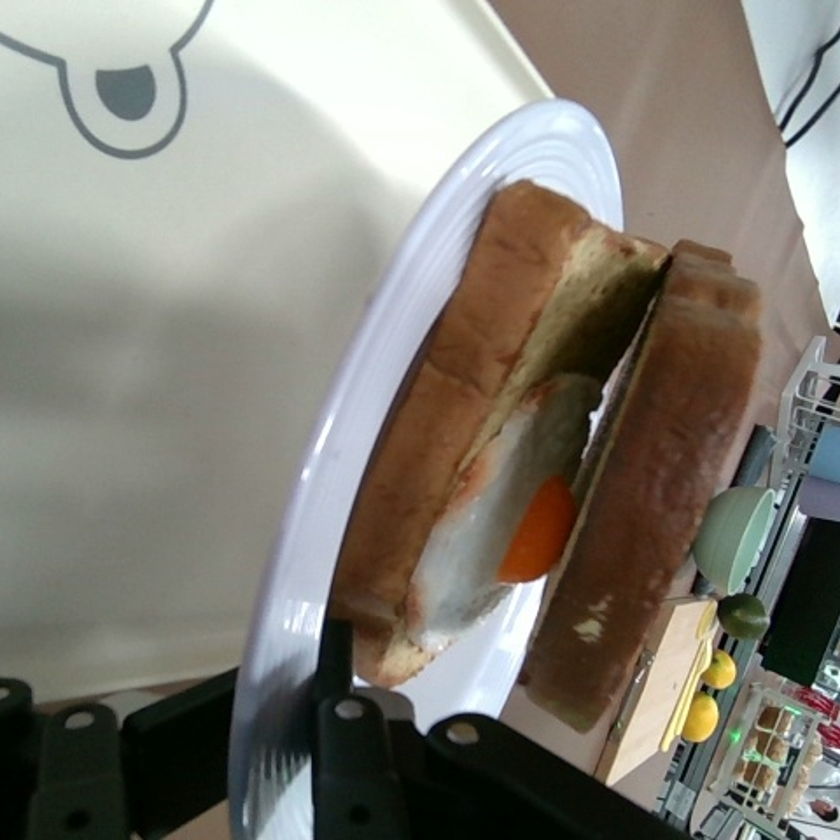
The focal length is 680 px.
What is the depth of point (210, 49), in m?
0.190
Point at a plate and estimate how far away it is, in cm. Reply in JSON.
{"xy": [550, 140], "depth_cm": 15.9}
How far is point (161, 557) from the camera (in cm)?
22.8
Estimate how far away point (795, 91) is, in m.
0.599
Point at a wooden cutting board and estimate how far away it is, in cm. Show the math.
Pixel: (671, 651)
Endpoints: (626, 774), (696, 600)
Size in the image = √((696 - 626)² + (774 - 600)²) = 188 px
True size ≈ 24.5 cm
Depth = focal length · true size / size in the image = 680 · 24.5 / 188 = 88.6 cm
